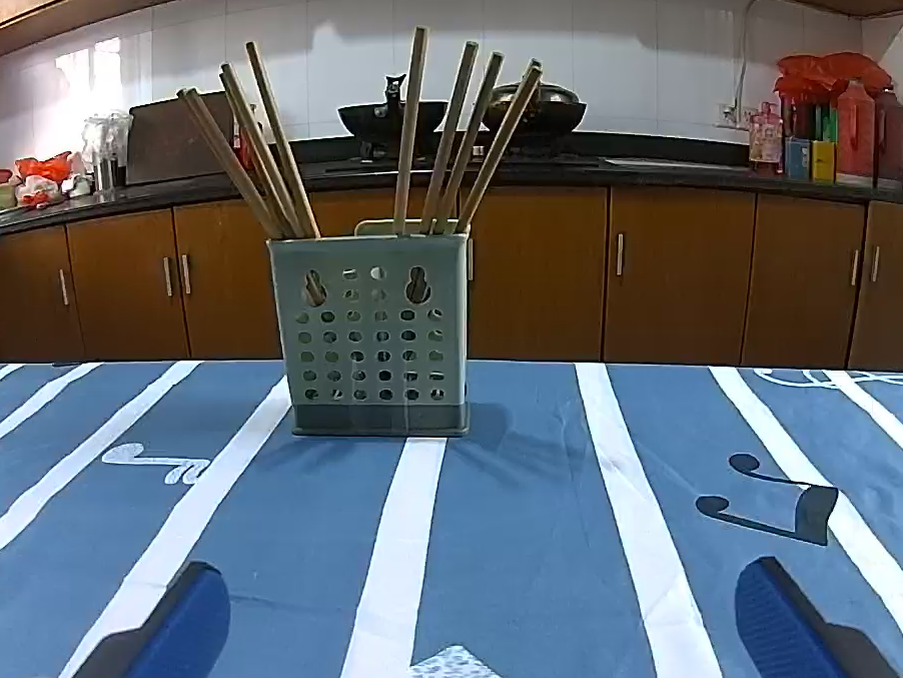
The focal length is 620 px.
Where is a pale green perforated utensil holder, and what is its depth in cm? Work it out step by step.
Pixel: (366, 306)
Opposite edges: (280, 333), (467, 333)
Apparent size = 467 - 280 = 187 px
True size: about 12.8 cm
Distance = focal length * true size / apparent size = 620 * 12.8 / 187 = 42.4 cm
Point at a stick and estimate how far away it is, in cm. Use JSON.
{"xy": [305, 207], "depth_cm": 36.4}
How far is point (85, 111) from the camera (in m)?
1.78
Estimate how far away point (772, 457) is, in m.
0.41
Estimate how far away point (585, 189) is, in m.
1.46
